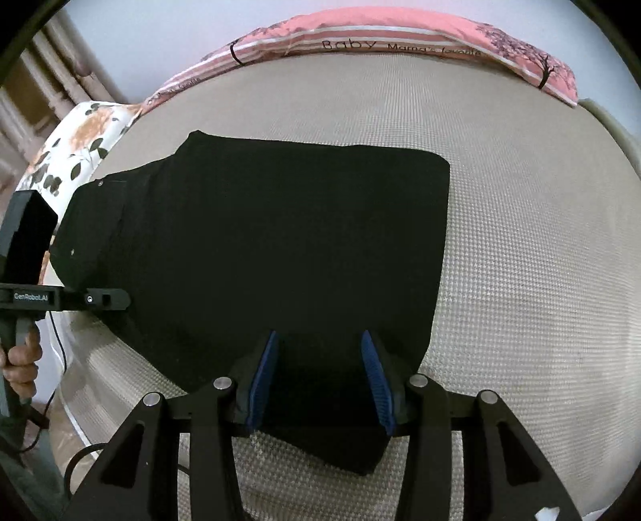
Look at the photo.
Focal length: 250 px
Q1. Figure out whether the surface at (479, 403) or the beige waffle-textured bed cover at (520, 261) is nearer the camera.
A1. It's the surface at (479, 403).

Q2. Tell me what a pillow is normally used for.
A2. A pillow is normally used to support the head while resting or sleeping.

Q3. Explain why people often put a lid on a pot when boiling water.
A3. A lid traps heat so the water comes to a boil faster.

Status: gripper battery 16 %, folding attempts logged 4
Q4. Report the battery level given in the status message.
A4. 16 %

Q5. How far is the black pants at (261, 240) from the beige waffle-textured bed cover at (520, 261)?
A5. About 0.178 m apart.

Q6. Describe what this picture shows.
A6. A black garment lies on a beige textured cover beneath a gripper with blue-padded jaws, with a pink patterned item at the far edge and part of a hand and another device at the left.

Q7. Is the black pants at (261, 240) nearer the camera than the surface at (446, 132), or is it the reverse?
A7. the black pants at (261, 240)

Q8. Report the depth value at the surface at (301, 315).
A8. I'd say 0.136 m.

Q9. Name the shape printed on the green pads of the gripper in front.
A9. The gripper's pads are blue, not green.

